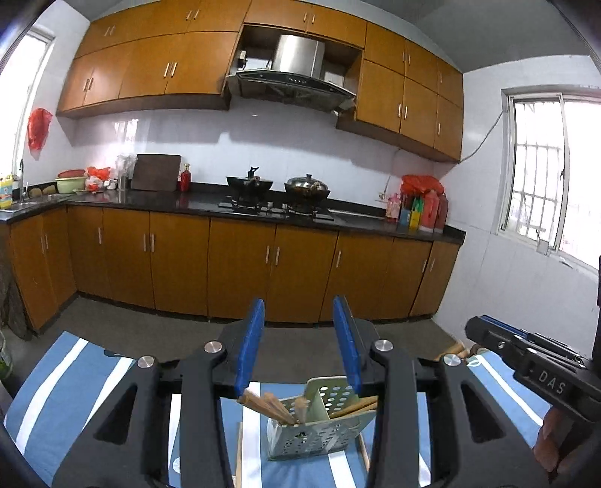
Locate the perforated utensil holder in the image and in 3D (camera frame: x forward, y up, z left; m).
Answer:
[317,428], at (0.198, -0.207, -0.021)

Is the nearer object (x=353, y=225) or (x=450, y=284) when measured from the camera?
(x=353, y=225)

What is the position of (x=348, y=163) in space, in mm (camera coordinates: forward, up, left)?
(1857, 678, -410)

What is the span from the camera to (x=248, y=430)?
27.4 cm

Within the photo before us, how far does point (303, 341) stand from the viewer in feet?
4.711

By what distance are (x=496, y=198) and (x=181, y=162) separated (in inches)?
98.29

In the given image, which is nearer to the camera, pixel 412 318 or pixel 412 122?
pixel 412 122

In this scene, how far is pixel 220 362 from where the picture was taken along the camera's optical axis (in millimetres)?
72

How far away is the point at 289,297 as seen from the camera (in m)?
1.473

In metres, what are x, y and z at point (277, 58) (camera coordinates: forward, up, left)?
(1.231, 1.289, 0.155)

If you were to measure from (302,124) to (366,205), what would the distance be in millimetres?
898

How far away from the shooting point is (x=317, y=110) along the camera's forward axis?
5.514 feet

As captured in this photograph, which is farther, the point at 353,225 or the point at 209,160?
the point at 209,160

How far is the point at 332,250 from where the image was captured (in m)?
1.430

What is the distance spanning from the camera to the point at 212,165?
5.418 ft

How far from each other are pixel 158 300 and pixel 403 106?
88.66 inches

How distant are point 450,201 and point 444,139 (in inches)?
22.88

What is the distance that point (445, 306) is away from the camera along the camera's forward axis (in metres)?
1.744
